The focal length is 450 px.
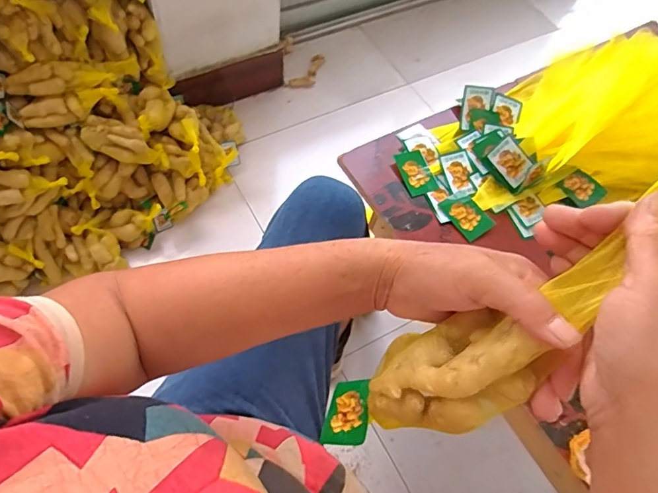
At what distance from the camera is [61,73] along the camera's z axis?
2.715 feet

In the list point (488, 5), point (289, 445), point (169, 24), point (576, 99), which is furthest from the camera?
point (488, 5)

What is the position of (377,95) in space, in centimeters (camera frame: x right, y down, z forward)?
(13.6, -43.6, 132.5)

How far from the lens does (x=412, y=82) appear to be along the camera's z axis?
1.403 meters

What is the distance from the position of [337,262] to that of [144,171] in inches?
31.62

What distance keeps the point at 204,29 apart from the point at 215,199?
1.306 ft

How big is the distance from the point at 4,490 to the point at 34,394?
0.057 m

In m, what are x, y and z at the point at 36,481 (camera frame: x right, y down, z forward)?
(-0.128, 0.103, 0.190)

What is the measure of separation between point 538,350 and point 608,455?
58 mm

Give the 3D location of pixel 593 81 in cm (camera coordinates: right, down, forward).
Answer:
(34.6, -21.8, 62.8)

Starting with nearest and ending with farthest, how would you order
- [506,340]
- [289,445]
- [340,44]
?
[506,340]
[289,445]
[340,44]

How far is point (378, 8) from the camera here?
1.484m

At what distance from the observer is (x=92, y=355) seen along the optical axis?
0.279 m

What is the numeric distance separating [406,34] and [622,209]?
1384 mm

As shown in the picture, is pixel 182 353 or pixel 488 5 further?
pixel 488 5

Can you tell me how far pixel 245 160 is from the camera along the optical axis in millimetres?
1138

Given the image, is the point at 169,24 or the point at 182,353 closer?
the point at 182,353

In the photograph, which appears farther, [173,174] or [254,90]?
[254,90]

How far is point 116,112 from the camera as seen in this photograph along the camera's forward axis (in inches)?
36.33

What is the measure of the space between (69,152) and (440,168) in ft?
2.346

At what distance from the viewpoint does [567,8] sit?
1.891 m

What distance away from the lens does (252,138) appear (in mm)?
1176

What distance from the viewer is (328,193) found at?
52.8 centimetres
